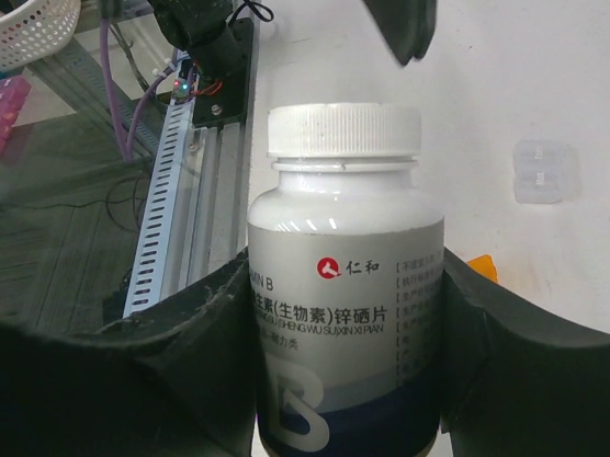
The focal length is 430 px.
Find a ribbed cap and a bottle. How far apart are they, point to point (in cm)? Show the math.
Ribbed cap: pixel (342, 128), depth ≈ 9.1 cm
Bottle: pixel (347, 238), depth ≈ 8.9 cm
Gap across the image ≈ 2.3 cm
Depth gap = 9.1 - 8.9 = 0.2 cm
Straight-line distance = √(gap across the image² + depth gap²) = √(2.3² + 0.2²) = 2.3 cm
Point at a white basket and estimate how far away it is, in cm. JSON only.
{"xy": [42, 24], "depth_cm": 65.4}
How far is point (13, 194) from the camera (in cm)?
55.0
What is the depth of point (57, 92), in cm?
65.4
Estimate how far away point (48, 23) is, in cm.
66.1
